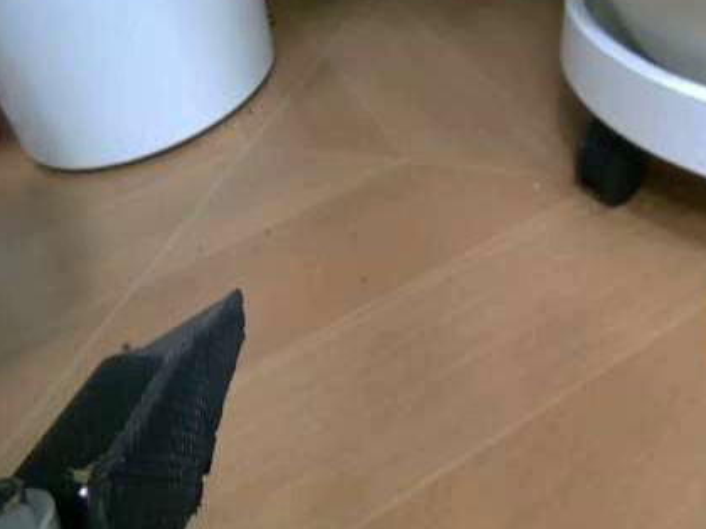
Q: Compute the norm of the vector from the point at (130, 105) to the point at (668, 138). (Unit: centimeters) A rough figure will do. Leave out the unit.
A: 56
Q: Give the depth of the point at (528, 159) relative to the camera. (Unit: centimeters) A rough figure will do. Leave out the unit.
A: 54
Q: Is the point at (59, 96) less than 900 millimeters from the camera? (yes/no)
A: yes
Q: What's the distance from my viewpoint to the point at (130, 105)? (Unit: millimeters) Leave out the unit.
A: 657
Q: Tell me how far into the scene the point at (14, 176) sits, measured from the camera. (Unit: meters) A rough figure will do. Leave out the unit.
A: 0.73
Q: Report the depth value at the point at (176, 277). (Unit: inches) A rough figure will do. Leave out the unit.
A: 21
